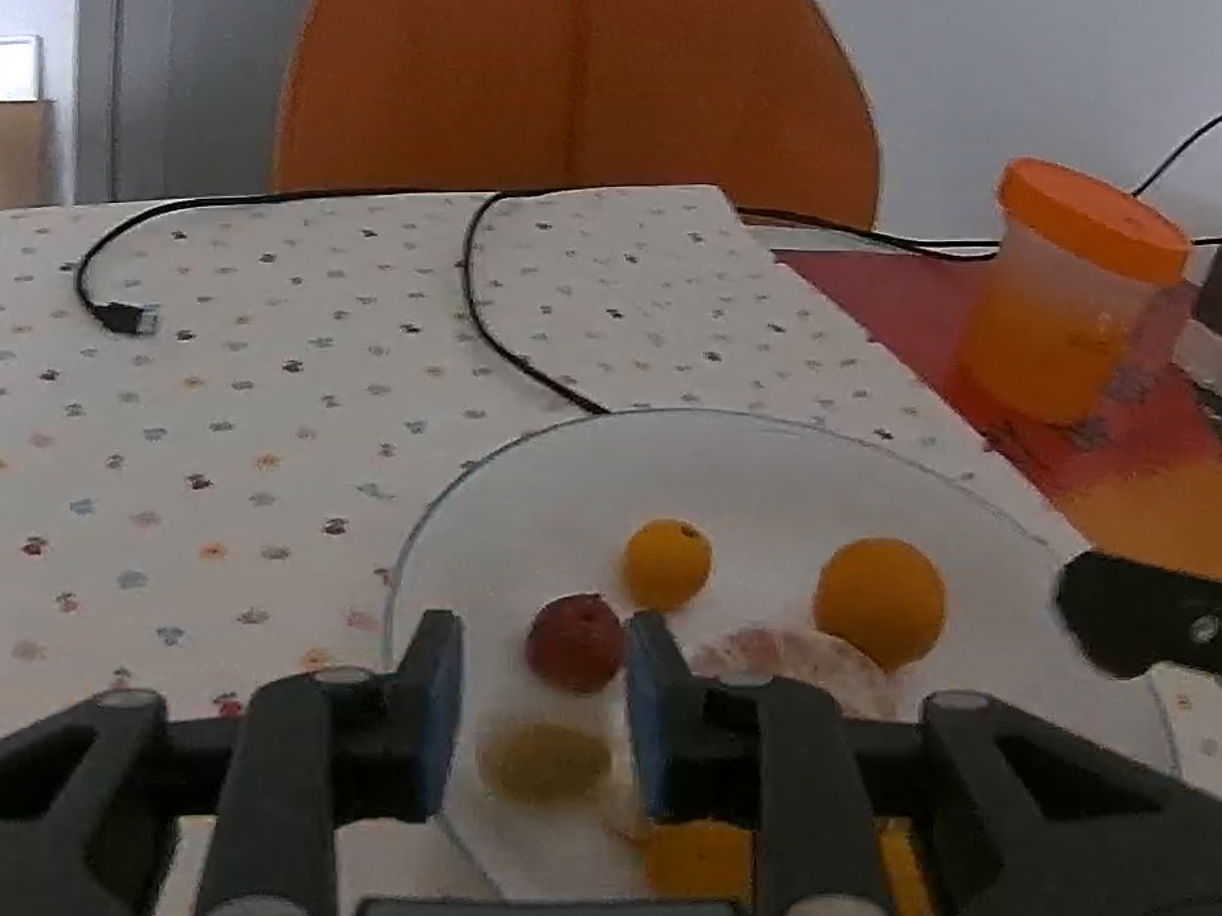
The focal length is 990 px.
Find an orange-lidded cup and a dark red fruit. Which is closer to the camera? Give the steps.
Orange-lidded cup: pixel (1076, 324), depth ≈ 41.8 cm
Dark red fruit: pixel (575, 643), depth ≈ 23.9 cm
Depths: 23.9 < 41.8
Answer: dark red fruit
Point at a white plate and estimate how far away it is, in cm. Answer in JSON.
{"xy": [772, 469], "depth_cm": 30.5}
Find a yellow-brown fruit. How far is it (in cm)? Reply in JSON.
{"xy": [546, 762], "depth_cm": 21.7}
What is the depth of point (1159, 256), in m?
0.388
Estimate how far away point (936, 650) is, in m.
0.275
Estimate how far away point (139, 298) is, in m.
0.376
